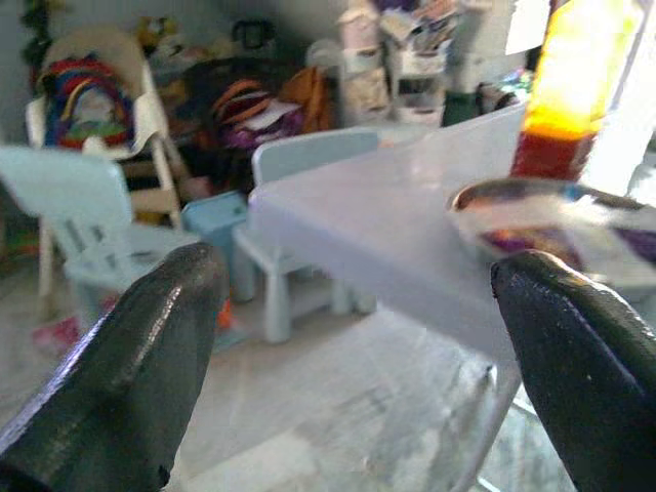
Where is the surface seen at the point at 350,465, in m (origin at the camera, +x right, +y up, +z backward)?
(0.052, -0.512, -0.954)

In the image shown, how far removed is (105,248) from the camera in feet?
3.752

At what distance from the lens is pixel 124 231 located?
1.055m

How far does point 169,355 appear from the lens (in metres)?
0.069

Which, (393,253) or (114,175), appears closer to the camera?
(393,253)

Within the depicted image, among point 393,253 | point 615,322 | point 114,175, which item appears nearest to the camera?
point 615,322

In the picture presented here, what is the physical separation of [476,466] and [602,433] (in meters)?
0.822

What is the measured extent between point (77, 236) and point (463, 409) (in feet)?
3.698

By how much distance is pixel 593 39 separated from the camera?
0.324m

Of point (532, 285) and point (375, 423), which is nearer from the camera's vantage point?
point (532, 285)

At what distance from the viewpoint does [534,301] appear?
0.267ft

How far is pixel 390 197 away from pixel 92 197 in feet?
2.719

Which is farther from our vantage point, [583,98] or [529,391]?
[583,98]

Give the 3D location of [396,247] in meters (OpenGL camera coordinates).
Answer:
(0.052, -0.004, -0.316)

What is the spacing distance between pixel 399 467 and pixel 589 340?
1020 mm

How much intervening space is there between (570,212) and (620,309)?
0.897 ft

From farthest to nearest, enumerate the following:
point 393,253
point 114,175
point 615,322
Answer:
point 114,175
point 393,253
point 615,322

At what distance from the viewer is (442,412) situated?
1.069m

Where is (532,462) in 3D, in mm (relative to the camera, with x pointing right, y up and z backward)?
(466, -500, -943)

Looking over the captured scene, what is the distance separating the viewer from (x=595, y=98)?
34.4 centimetres

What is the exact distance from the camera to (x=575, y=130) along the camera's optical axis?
14.25 inches

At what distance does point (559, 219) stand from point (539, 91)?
0.442 feet

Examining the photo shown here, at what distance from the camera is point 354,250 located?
0.314m
